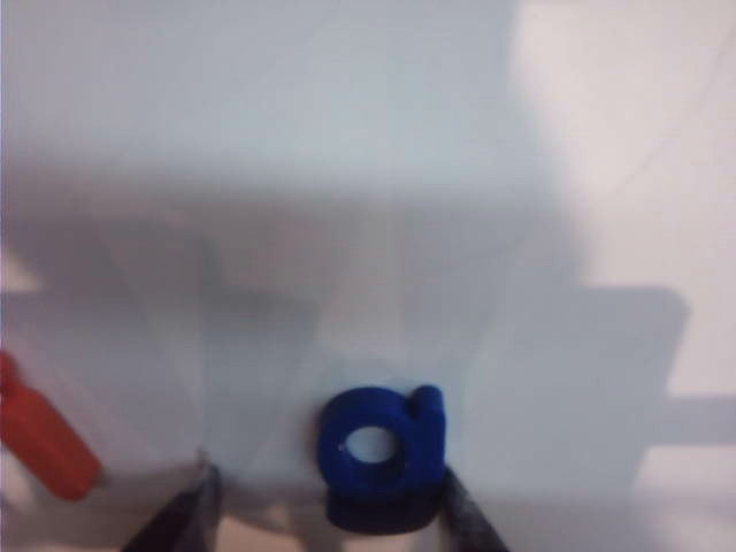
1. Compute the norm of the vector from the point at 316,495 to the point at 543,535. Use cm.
4.7cm.
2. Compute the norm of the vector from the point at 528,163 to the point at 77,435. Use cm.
8.8cm.
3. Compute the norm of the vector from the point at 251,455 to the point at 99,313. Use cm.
3.7cm.
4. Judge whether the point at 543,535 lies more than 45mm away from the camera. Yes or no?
Yes.
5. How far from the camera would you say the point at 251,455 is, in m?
0.096m.
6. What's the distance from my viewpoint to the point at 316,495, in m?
0.101m.
